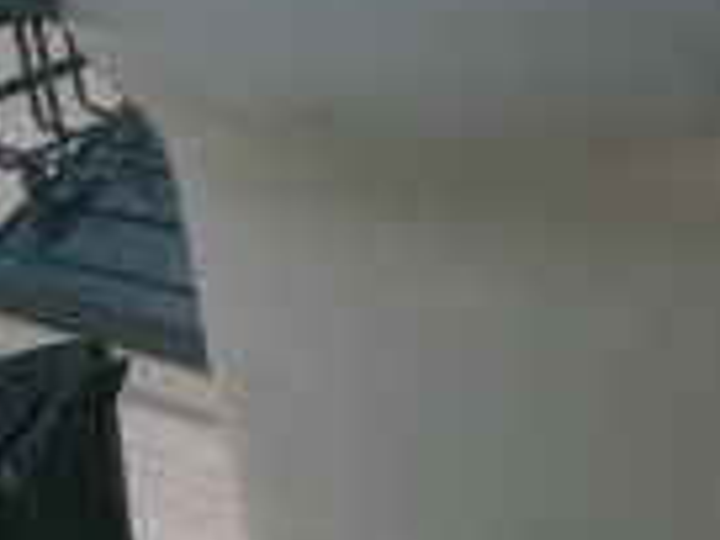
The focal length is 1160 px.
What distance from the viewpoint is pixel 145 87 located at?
10.5 cm

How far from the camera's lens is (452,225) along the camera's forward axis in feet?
0.320

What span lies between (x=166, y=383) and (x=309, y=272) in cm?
22.6

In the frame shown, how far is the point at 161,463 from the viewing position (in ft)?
0.964

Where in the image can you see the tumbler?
[542, 330]

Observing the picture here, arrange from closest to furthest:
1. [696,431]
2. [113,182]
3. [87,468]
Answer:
[87,468] → [696,431] → [113,182]

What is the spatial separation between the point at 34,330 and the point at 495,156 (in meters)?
0.290

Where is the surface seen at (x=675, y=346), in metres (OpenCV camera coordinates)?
(0.029, 0.007, 0.103)

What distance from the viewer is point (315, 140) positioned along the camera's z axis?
0.313 ft

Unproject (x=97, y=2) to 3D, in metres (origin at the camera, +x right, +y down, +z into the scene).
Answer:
(-0.022, -0.023, 0.103)

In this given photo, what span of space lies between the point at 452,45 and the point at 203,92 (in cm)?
2.4

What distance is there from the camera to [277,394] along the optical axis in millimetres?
120

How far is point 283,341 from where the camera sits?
115 millimetres

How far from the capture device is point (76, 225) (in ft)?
1.242

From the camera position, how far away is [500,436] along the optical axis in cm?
10.8

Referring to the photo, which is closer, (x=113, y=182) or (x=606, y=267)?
(x=606, y=267)

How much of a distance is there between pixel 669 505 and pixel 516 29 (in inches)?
2.13

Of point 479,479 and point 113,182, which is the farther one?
point 113,182
